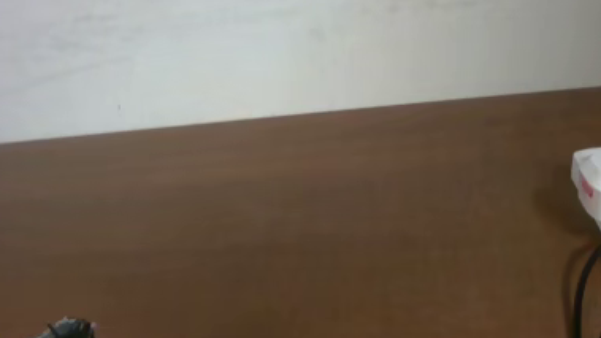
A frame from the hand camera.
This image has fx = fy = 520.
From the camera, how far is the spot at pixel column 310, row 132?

59.1 cm.

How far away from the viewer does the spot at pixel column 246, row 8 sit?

58.1 cm.

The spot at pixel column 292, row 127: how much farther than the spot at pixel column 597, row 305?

30.7 cm.

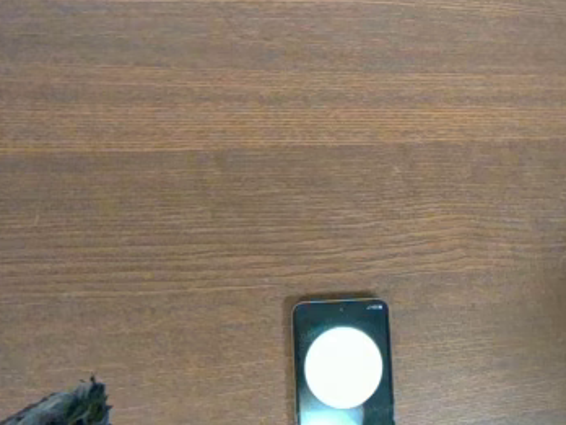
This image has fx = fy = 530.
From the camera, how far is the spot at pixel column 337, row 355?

37.5 cm.

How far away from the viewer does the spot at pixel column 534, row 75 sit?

44.0 cm.

